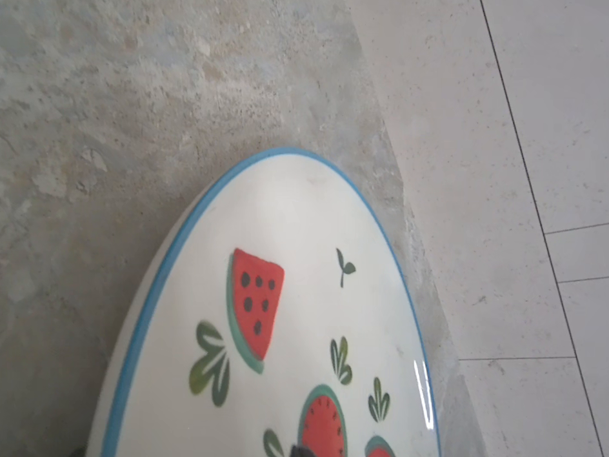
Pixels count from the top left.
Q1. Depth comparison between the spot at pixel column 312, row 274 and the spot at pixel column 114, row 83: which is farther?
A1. The spot at pixel column 312, row 274.

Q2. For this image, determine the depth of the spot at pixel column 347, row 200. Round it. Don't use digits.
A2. Twenty centimetres.

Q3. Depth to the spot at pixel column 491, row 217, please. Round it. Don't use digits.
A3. Thirty-eight centimetres.

